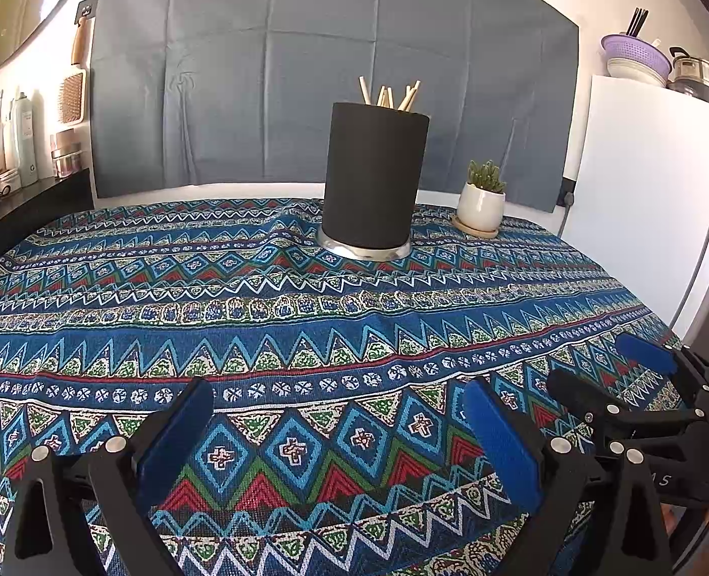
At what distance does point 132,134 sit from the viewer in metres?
0.438

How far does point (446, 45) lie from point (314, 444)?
709 millimetres

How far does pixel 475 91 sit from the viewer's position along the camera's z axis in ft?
1.791

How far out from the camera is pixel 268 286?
0.848 ft

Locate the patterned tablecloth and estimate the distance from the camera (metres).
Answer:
[288, 316], 0.233 metres

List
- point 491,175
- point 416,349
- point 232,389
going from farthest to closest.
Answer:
point 491,175 → point 416,349 → point 232,389

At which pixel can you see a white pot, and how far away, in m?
(482, 205), 0.447 m

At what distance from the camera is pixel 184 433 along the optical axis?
77 millimetres

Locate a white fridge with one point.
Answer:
(651, 190)

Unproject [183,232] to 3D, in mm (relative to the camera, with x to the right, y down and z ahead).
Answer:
(-217, -72, 349)

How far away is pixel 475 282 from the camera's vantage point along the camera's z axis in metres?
0.320

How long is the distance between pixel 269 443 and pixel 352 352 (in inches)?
3.50

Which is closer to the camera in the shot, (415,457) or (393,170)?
(415,457)

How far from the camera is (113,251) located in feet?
0.944

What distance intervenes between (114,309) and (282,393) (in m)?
0.169

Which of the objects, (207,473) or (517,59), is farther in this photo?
(517,59)

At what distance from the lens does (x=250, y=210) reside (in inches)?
17.02

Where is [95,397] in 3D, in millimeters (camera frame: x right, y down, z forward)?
(-158, 67, 133)

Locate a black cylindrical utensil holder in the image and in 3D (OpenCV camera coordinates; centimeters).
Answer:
(372, 180), at (1.9, -10.8, 30.1)

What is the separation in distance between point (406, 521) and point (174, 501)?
108 mm

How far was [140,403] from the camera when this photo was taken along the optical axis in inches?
5.53
